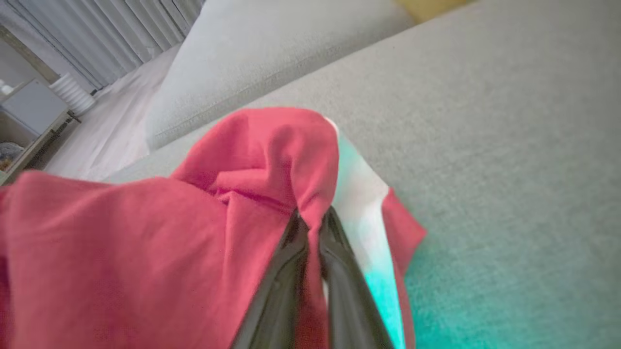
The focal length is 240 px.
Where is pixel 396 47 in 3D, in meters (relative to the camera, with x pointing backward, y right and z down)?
(-0.218, 0.078, -0.136)

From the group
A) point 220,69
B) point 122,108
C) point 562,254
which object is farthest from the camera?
point 122,108

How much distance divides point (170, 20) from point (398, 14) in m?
3.437

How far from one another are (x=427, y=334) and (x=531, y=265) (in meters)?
0.046

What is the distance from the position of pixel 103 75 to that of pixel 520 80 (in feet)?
13.744

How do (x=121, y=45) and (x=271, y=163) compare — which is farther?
(x=121, y=45)

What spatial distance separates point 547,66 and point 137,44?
3.912 meters

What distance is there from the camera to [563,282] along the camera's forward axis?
0.078m

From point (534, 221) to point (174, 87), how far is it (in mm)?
576

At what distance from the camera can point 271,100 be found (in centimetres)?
23.6

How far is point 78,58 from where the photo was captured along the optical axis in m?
2.740

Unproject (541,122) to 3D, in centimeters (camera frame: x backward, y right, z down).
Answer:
(-11.6, 11.6, -3.6)

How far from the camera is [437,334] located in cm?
8.2

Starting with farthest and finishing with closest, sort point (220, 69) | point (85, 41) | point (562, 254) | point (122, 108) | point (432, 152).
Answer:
point (85, 41) > point (122, 108) > point (220, 69) > point (432, 152) > point (562, 254)

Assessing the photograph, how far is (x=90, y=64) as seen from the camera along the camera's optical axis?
2.818m

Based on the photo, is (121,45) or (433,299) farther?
(121,45)

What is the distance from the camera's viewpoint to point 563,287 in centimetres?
7.7

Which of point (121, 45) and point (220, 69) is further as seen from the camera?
point (121, 45)

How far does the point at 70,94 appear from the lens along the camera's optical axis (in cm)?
234.0

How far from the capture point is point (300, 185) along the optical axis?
0.093m

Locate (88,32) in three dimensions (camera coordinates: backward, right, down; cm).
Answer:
(-260.4, -256.6, -187.4)

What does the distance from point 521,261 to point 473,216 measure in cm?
2.3

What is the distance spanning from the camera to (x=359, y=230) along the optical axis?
9.5 cm
